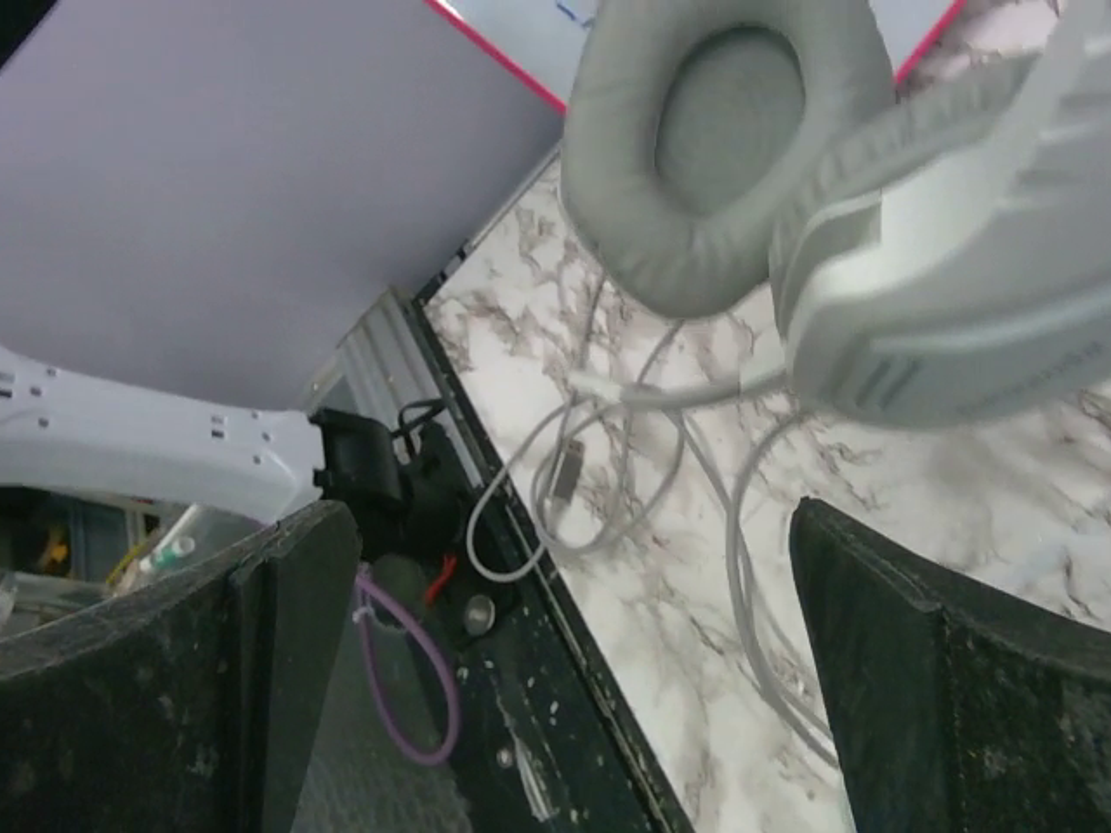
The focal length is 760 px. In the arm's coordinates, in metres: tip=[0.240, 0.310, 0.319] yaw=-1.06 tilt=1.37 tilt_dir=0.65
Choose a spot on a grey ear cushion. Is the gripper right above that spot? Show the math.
Grey ear cushion: pixel (681, 259)
Spot straight below the gripper: (929, 677)
Gap right in the image ~ 0.006 m (measured in the arm's xy plane; from this camera angle, the point appears left of the landing spot)
Gap up in the image ~ 0.089 m
Image right, in the arm's axes = (cos(yaw), sin(yaw)) = (cos(-1.06), sin(-1.06)) = (0.489, -0.872)
Image up, in the arm's axes = (-sin(yaw), cos(yaw)) = (0.872, 0.489)
Move = gap right * image right + gap up * image up = 0.006 * (0.489, -0.872) + 0.089 * (0.872, 0.489) = (0.081, 0.038) m
Goal = tip + move = (0.240, 0.310) + (0.081, 0.038) = (0.321, 0.348) m
Length of the move = sqrt(0.081**2 + 0.038**2) = 0.089 m
Lined up (within 0.02 m)? 0.089 >= 0.02, so no
